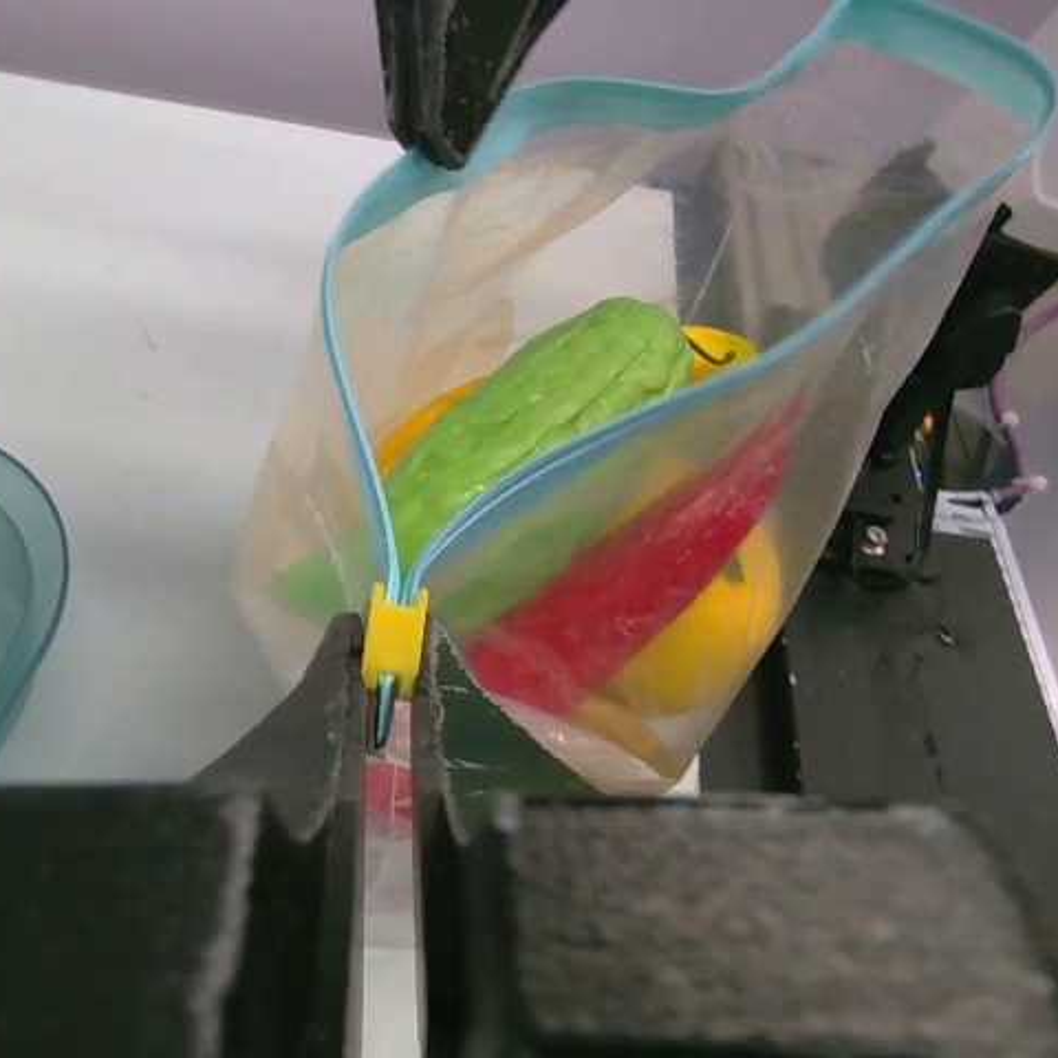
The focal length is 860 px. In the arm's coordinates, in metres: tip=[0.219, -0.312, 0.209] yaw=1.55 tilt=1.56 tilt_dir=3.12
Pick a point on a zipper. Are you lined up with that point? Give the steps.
Zipper: pixel (393, 635)
Where the gripper would land if it went straight down: (353, 938)
Error right in the picture ≈ -0.001 m
Error up in the picture ≈ -0.013 m (as if seen from straight overhead; perspective puts the point's pixel above the landing spot)
Picture right, in the arm's axes = (cos(yaw), sin(yaw)) = (cos(1.55), sin(1.55)) = (0.021, 1.000)
Picture up, in the arm's axes = (-sin(yaw), cos(yaw)) = (-1.000, 0.021)
Move = error right * picture right + error up * picture up = -0.001 * (0.021, 1.000) + (-0.013) * (-1.000, 0.021) = (0.013, -0.001) m
New position = tip + move = (0.219, -0.312) + (0.013, -0.001) = (0.232, -0.313) m
Distance to move = sqrt(0.013^2 + (-0.001)^2) = 0.013 m
Lined up (within 0.02 m)? 0.013 < 0.02, so yes
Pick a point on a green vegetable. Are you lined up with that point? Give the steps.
Green vegetable: pixel (571, 397)
Where the gripper would land if it went straight down: (353, 938)
Error right in the picture ≈ 0.042 m
Error up in the picture ≈ 0.069 m
Picture right, in the arm's axes = (cos(yaw), sin(yaw)) = (cos(1.55), sin(1.55)) = (0.021, 1.000)
Picture up, in the arm's axes = (-sin(yaw), cos(yaw)) = (-1.000, 0.021)
Move = error right * picture right + error up * picture up = 0.042 * (0.021, 1.000) + 0.069 * (-1.000, 0.021) = (-0.068, 0.043) m
New position = tip + move = (0.219, -0.312) + (-0.068, 0.043) = (0.151, -0.269) m
Distance to move = sqrt((-0.068)^2 + 0.043^2) = 0.080 m
Lined up (within 0.02 m)? 0.080 >= 0.02, so no
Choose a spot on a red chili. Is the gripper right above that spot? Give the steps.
Red chili: pixel (660, 563)
Where the gripper would land if it went straight down: (353, 938)
Error right in the picture ≈ 0.065 m
Error up in the picture ≈ 0.041 m
Picture right, in the arm's axes = (cos(yaw), sin(yaw)) = (cos(1.55), sin(1.55)) = (0.021, 1.000)
Picture up, in the arm's axes = (-sin(yaw), cos(yaw)) = (-1.000, 0.021)
Move = error right * picture right + error up * picture up = 0.065 * (0.021, 1.000) + 0.041 * (-1.000, 0.021) = (-0.040, 0.066) m
New position = tip + move = (0.219, -0.312) + (-0.040, 0.066) = (0.179, -0.246) m
Distance to move = sqrt((-0.040)^2 + 0.066^2) = 0.077 m
Lined up (within 0.02 m)? 0.077 >= 0.02, so no
